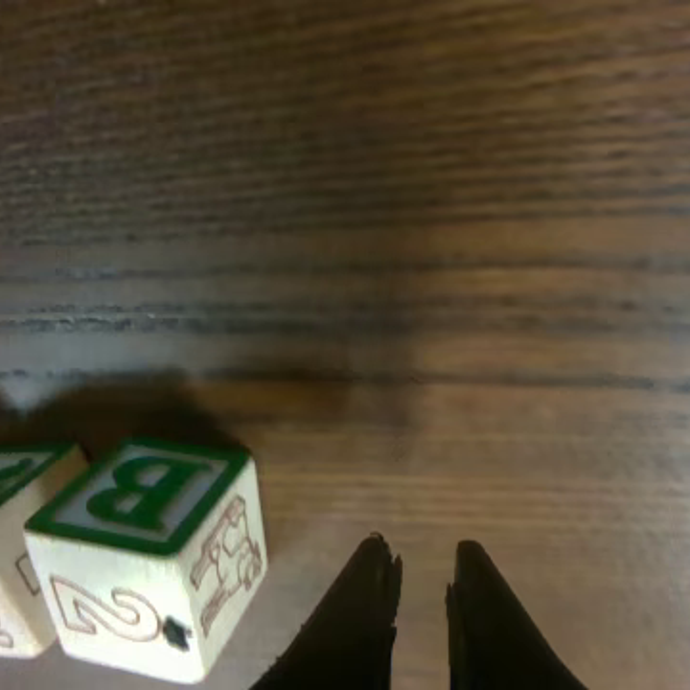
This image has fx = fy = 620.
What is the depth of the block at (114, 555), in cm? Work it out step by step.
Physical size: about 4.2 cm
Endpoints: (29, 546), (263, 571)
Size in pixels = sqrt((263 - 29)^2 + (571 - 546)^2) = 235 px
Depth = focal length * physical size / size in pixels = 620 * 4.2 / 235 = 11.1 cm
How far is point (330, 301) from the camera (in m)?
0.10
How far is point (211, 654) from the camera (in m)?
0.11
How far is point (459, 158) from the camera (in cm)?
9.1
